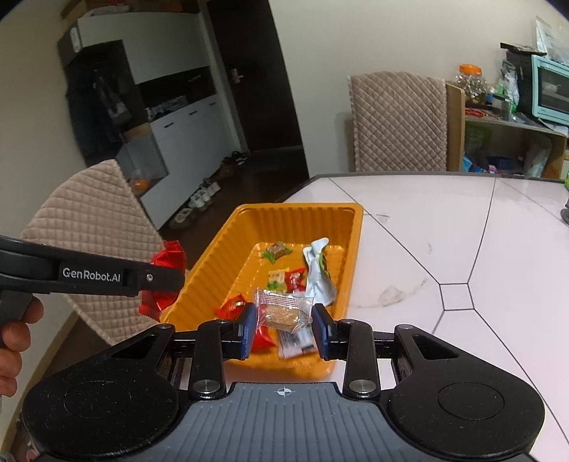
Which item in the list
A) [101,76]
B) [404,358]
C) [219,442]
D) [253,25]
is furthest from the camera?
[253,25]

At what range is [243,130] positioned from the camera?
3.075m

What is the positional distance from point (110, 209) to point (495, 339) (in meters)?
0.997

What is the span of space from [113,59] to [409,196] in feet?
7.823

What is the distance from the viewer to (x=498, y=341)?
0.231m

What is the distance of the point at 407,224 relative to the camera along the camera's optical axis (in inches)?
17.23

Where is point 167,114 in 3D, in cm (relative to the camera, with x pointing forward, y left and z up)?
(200.7, 104.9, 117.5)

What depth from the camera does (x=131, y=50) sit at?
1.445 meters

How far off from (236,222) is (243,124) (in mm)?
2995

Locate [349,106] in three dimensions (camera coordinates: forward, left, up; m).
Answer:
(1.220, -0.337, 0.727)

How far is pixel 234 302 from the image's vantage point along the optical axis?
35.6 centimetres

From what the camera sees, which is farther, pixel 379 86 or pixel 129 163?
pixel 129 163

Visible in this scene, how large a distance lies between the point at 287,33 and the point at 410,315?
1389 mm

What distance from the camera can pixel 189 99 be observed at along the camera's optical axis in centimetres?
237.8

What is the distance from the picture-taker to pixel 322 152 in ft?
4.765

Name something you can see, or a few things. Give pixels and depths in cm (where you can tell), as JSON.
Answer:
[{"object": "silver wrapper", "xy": [317, 274], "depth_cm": 36.1}, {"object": "clear-wrapped biscuit", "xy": [283, 309]}]

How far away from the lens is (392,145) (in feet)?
3.483

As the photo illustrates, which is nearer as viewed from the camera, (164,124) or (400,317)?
(400,317)
